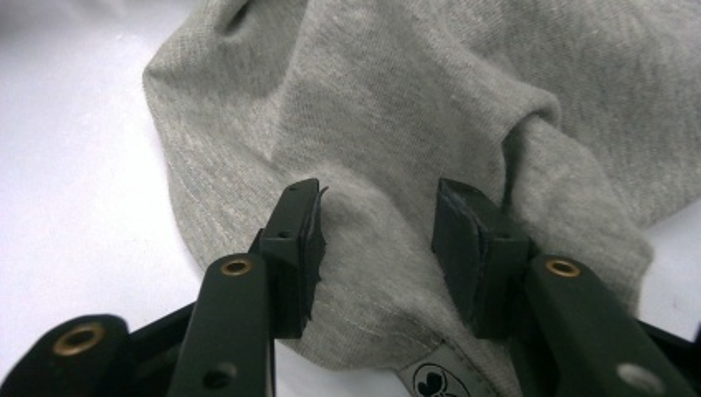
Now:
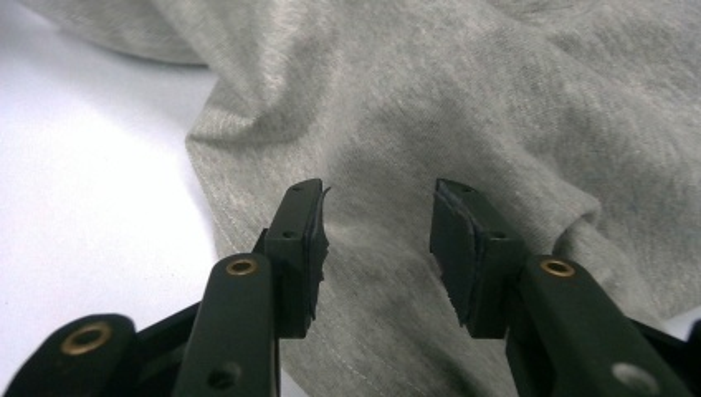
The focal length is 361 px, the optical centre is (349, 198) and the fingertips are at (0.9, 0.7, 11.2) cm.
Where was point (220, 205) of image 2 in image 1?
[175, 146]
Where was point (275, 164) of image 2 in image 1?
[238, 114]
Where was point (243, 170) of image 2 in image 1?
[202, 113]
